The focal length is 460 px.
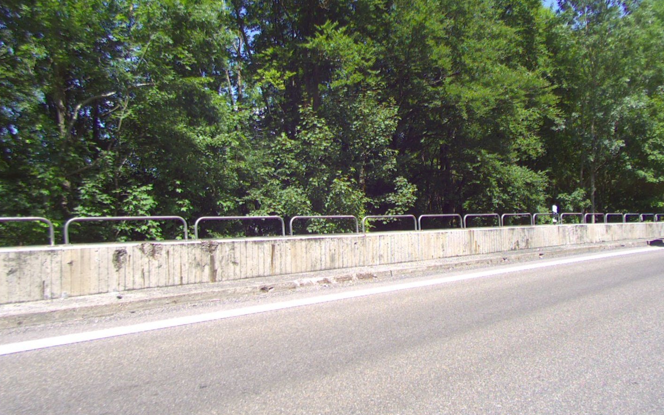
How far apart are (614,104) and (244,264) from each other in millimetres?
26543

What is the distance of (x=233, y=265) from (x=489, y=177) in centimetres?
2276

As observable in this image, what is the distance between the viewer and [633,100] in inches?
1225

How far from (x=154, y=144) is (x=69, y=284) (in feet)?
29.8

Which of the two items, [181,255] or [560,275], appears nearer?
[181,255]

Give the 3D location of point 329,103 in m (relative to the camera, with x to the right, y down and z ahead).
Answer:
(-0.09, -3.40, 15.75)

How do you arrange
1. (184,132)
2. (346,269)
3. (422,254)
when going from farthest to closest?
(184,132)
(422,254)
(346,269)

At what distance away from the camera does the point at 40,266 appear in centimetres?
615

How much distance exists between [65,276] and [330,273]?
4.54 metres

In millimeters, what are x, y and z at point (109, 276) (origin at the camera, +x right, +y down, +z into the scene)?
(-3306, 986, 6738)

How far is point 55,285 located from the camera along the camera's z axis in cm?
626

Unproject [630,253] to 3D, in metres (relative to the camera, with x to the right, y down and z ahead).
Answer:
(9.33, 1.38, 15.08)

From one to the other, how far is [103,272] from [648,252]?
1615 centimetres

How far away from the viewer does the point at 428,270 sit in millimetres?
10519

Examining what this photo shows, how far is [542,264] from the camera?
39.1ft

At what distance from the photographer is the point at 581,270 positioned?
11069 millimetres

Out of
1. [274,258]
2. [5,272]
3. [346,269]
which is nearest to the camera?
[5,272]

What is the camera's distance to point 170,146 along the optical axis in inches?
515

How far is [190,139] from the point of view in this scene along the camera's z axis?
1504 centimetres

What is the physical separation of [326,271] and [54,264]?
189 inches

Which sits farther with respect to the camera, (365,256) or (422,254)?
(422,254)

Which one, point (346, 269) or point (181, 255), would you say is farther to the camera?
point (346, 269)

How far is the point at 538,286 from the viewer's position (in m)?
8.77
